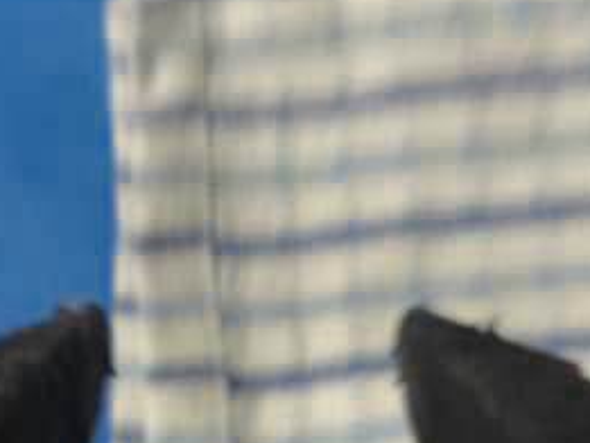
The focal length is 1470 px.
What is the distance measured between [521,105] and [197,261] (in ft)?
0.245

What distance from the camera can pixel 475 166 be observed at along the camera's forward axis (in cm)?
30.8

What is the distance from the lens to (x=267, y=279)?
0.306 meters

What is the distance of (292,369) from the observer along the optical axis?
30.2 centimetres

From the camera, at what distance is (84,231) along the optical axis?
0.320 metres

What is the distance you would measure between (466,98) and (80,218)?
0.087m

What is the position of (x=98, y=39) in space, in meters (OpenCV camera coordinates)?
(-0.044, -0.041, 0.330)

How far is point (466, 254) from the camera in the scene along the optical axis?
0.305 metres

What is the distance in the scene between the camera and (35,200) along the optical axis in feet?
1.060

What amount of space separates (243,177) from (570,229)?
6.9cm

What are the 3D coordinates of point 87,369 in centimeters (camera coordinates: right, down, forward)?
(-2.0, 1.4, 13.9)

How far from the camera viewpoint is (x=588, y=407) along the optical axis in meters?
0.114

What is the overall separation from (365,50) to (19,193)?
0.082 meters

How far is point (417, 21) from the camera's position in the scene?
0.313 m

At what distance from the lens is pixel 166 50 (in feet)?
1.030

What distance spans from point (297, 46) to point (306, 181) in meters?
0.029

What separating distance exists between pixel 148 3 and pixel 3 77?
0.131ft

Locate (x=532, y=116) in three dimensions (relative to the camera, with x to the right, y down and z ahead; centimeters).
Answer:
(4.9, -2.2, 30.8)
